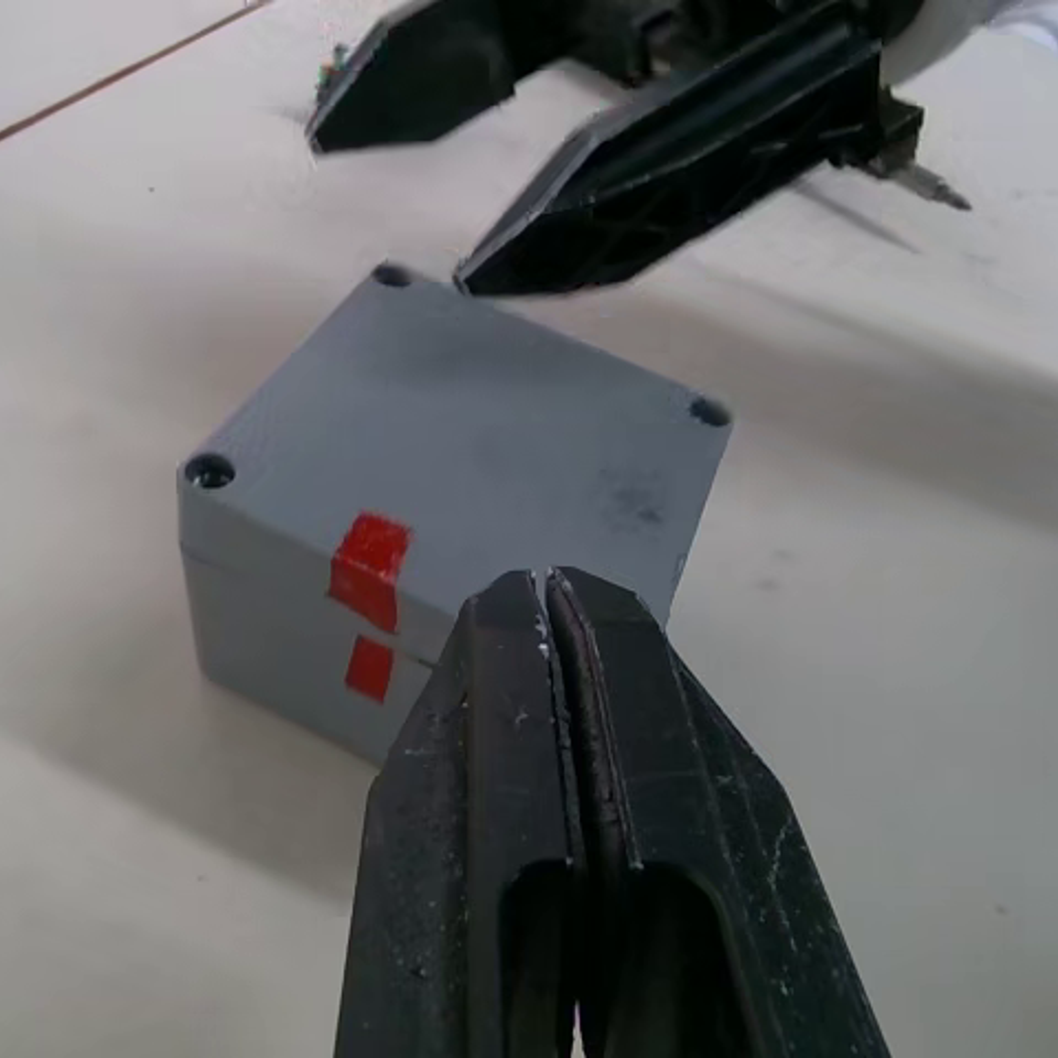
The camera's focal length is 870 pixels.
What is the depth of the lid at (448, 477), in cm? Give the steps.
Real size ≈ 7.4 cm
Opposite edges: (255, 396), (677, 574)
Apparent size = sqrt((677 - 255)^2 + (574 - 396)^2) = 458 px
Distance = focal length * real size / apparent size = 870 * 7.4 / 458 = 14.1 cm
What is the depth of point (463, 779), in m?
0.064
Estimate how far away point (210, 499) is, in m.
0.128
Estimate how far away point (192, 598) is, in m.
0.148
